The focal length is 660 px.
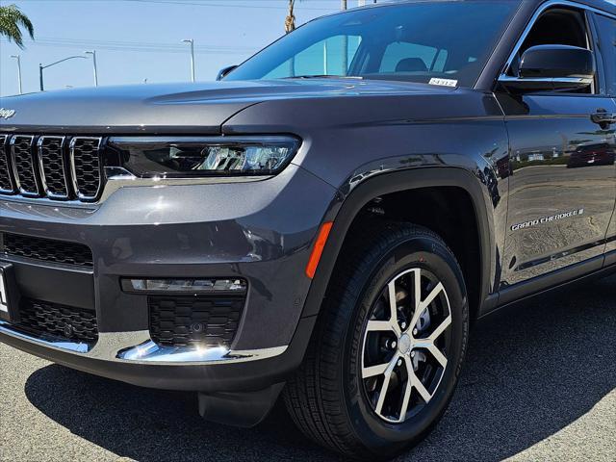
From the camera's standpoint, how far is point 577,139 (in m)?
3.00

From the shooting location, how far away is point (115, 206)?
6.05 ft

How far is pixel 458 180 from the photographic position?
2.34 m

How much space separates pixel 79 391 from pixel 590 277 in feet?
8.44

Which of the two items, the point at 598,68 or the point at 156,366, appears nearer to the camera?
the point at 156,366

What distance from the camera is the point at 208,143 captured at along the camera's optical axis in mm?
1847

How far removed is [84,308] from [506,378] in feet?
6.48

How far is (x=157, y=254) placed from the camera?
5.86 feet

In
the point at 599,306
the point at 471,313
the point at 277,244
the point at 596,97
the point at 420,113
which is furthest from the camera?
the point at 599,306

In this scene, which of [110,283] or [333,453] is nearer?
[110,283]

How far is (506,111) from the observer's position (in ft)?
8.64

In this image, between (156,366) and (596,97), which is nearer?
(156,366)

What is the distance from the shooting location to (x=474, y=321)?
2.70m

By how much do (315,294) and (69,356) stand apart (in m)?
0.77

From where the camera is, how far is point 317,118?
6.33ft

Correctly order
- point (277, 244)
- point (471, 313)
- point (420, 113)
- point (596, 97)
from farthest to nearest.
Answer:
1. point (596, 97)
2. point (471, 313)
3. point (420, 113)
4. point (277, 244)

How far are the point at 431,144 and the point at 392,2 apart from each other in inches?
56.4

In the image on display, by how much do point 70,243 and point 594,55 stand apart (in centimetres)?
292

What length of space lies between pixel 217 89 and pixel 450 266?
3.38ft

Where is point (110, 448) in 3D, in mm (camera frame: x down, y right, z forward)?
(769, -701, 2340)

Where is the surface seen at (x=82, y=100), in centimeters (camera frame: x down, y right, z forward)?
(-40, -70, 204)

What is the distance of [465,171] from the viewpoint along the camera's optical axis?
236cm

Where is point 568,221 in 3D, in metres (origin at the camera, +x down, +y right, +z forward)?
(-0.04, 1.18, 2.99)
